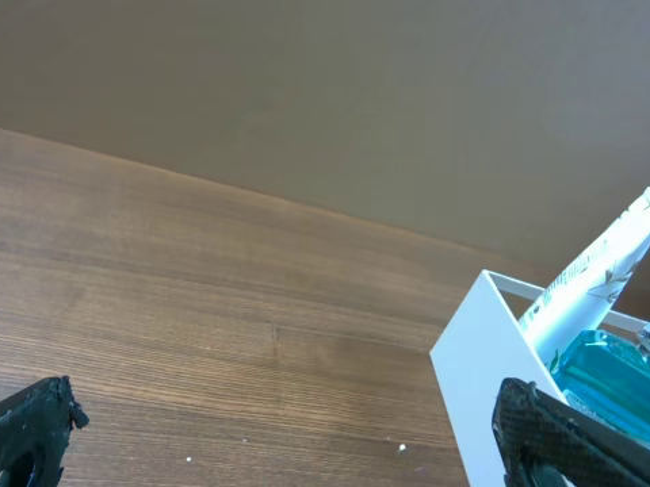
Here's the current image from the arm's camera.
<question>I'm checking: pixel (285, 58) further than 100 centimeters from the camera?
Options: Yes | No</question>
<answer>No</answer>
<question>I'm checking: pixel (262, 387) further than 60 centimeters from the camera?
Options: No | Yes</question>
<answer>No</answer>
<question>I'm checking: pixel (298, 204) further than 30 centimeters from the camera?
Options: Yes | No</question>
<answer>Yes</answer>
<question>I'm checking: pixel (633, 81) further than 26 centimeters from the camera?
Options: No | Yes</question>
<answer>Yes</answer>
<question>I'm checking: pixel (186, 141) further than 88 centimeters from the camera?
Options: No | Yes</question>
<answer>No</answer>
<question>I'm checking: pixel (134, 234) further than 30 centimeters from the camera?
Options: Yes | No</question>
<answer>Yes</answer>
